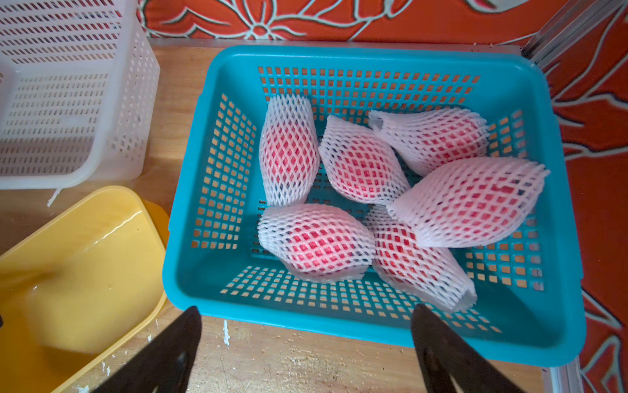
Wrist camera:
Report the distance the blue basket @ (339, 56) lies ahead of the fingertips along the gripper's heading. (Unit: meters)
0.213

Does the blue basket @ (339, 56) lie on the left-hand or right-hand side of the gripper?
right

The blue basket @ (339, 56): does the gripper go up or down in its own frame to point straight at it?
up

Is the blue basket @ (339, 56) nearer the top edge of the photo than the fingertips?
yes

